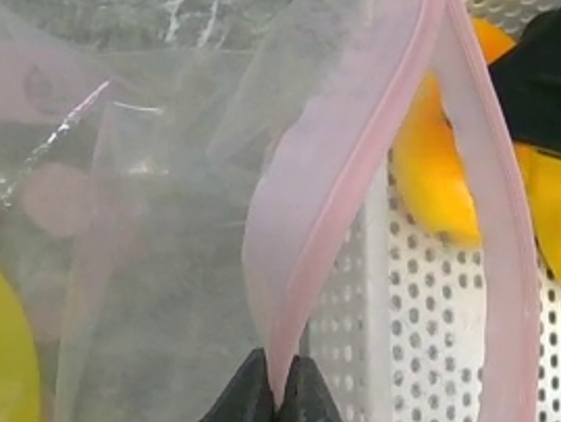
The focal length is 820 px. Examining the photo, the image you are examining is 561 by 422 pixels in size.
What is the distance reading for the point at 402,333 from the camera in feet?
1.258

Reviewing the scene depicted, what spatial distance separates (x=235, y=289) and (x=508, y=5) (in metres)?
0.202

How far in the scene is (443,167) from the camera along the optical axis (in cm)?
35.4

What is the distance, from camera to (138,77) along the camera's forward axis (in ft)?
1.125

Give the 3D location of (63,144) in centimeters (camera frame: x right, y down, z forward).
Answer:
(-8.3, -2.5, 31.9)

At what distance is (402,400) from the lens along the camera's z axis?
379mm

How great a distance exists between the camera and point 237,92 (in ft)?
1.171

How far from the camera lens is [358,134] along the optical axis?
5.48 inches

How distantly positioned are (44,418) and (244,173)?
124mm

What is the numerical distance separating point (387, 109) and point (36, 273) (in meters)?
0.200

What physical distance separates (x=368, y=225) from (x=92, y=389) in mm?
124

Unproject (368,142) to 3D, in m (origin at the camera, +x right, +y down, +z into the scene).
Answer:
(0.015, -0.011, 0.138)

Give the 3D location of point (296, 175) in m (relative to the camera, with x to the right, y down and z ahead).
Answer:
(0.003, -0.006, 0.145)

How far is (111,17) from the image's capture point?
34.4cm

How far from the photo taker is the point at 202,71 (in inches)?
14.05

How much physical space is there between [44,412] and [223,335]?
0.248 feet

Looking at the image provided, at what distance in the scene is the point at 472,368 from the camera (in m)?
0.401
